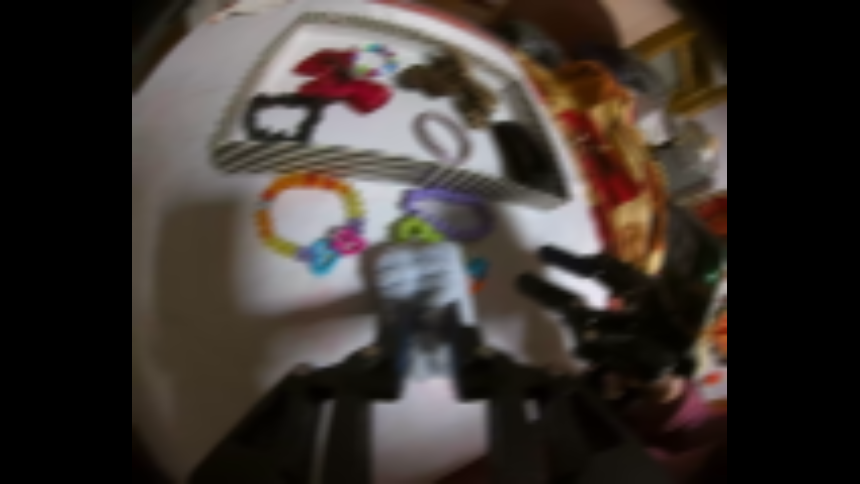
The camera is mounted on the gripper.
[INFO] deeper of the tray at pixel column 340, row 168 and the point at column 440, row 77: the point at column 440, row 77
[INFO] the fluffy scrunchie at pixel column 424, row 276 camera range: 12.1 cm
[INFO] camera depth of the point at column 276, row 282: 11.3 cm
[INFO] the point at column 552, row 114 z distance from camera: 37.3 cm
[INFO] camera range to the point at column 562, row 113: 38.9 cm
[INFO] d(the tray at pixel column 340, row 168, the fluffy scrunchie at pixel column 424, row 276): 8.6 cm
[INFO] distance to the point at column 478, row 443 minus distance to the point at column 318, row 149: 3.8 cm
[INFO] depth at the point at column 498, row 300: 18.7 cm
